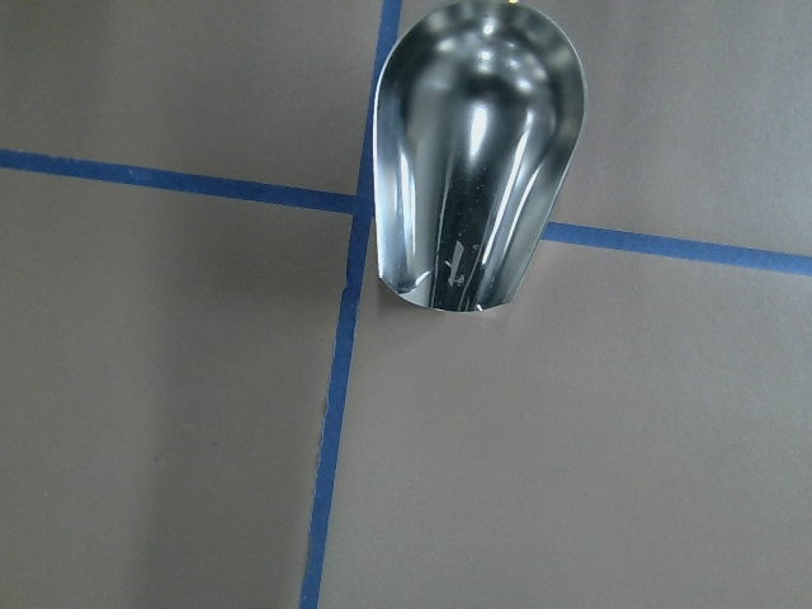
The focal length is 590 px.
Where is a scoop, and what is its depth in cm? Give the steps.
Pixel: (475, 179)
Endpoints: (372, 156), (571, 156)
Span in the image = 571 − 372 = 199 px
Real span ≈ 9.4 cm
Distance = focal length × real span ÷ span in the image = 590 × 9.4 ÷ 199 = 27.9 cm
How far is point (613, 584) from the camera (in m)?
0.319
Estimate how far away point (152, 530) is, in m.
0.324
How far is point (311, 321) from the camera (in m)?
0.319
